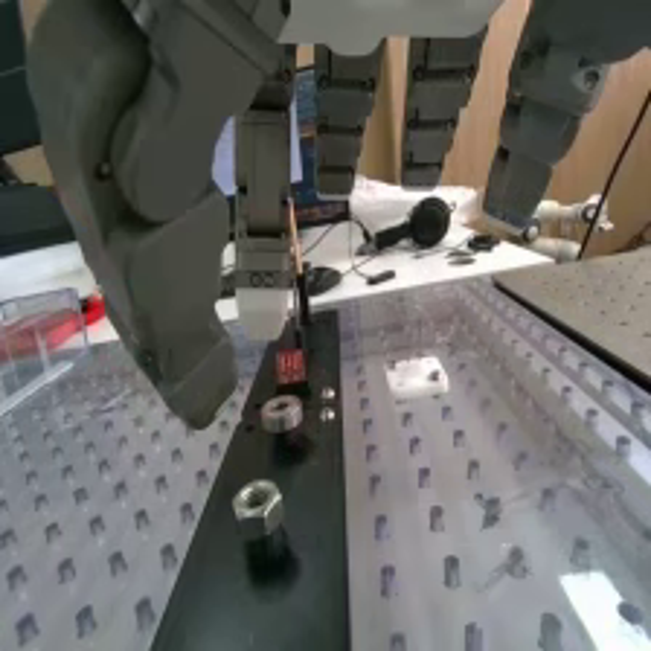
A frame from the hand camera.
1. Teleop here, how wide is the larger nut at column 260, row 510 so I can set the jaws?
1.7 centimeters.
